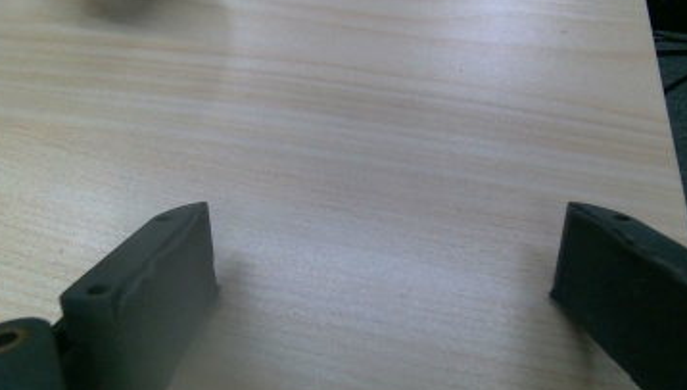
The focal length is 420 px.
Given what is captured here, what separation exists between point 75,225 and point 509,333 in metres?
0.114

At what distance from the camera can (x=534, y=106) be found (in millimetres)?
129

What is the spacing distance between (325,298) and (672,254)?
69 mm

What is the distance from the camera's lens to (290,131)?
0.411 ft

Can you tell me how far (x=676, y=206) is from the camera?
11.3cm

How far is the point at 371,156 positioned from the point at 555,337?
2.59 inches

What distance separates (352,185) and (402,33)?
2.49 inches

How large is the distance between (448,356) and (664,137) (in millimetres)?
95

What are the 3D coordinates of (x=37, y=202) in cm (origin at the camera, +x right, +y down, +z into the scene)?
(-8.4, 0.2, 11.4)

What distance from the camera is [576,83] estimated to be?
0.440ft

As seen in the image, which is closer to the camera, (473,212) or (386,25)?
(473,212)

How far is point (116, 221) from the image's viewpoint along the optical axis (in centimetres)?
11.1

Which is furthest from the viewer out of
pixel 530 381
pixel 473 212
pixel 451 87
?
pixel 451 87

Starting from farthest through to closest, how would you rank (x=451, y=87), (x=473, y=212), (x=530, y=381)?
(x=451, y=87), (x=473, y=212), (x=530, y=381)

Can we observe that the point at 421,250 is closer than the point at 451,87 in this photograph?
Yes

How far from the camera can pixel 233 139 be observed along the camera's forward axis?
124mm

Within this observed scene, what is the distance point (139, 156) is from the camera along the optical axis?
0.121 m

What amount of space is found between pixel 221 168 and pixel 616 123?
0.119m

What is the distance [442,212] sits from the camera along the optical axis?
0.112m

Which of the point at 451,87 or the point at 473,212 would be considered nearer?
the point at 473,212

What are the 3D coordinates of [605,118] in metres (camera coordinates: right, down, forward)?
(0.081, -0.024, 0.127)

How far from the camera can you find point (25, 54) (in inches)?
5.56

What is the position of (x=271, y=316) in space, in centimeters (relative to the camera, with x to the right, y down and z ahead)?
(-1.7, 2.9, 9.9)
